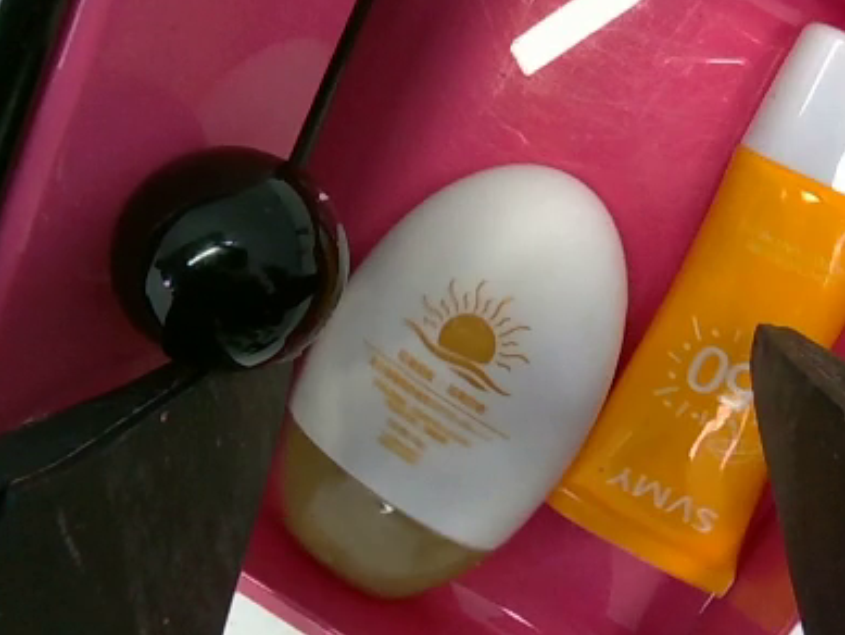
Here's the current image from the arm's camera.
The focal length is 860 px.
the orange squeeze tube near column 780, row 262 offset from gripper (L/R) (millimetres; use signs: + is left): -50
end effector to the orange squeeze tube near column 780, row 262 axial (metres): 0.019
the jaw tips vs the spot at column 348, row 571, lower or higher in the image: higher
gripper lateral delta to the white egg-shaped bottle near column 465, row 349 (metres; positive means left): 0.011
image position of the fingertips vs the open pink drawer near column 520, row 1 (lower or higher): lower
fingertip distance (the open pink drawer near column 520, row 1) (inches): 3.1
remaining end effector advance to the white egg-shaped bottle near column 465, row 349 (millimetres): 13
